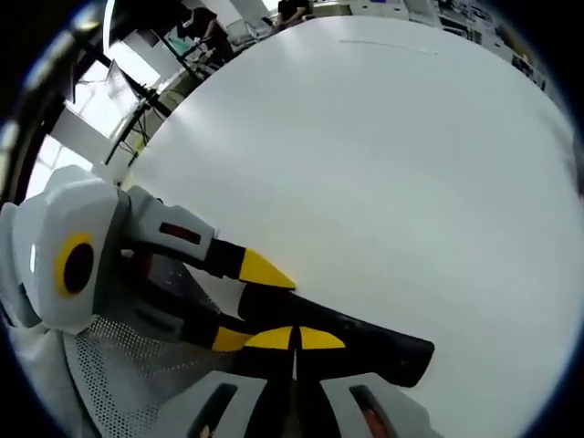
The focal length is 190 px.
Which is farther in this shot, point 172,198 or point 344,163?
point 172,198

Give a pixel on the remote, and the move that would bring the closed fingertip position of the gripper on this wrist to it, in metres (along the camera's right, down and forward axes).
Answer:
(388, 351), offset (0.048, 0.018, -0.033)

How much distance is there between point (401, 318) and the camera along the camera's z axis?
0.111m

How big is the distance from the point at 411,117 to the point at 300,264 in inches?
7.79

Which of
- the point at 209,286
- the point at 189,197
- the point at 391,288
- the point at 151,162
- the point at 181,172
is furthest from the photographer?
the point at 151,162

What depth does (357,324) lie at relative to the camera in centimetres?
11.4

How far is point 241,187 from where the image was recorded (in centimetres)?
20.0

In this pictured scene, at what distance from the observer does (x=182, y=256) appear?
4.14 inches

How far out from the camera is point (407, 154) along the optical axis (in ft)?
0.476

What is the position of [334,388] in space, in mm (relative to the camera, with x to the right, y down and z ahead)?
(13, 49, 46)

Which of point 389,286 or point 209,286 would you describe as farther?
point 209,286

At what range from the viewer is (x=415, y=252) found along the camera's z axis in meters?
0.122

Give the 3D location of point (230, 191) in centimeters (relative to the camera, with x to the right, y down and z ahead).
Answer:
(-7.1, -4.9, 20.5)

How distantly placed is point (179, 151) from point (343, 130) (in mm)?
307

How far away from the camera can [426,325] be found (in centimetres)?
10.2

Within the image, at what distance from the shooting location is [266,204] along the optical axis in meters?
0.180

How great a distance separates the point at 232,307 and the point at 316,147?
0.175 meters

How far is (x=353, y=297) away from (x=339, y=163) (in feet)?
0.383
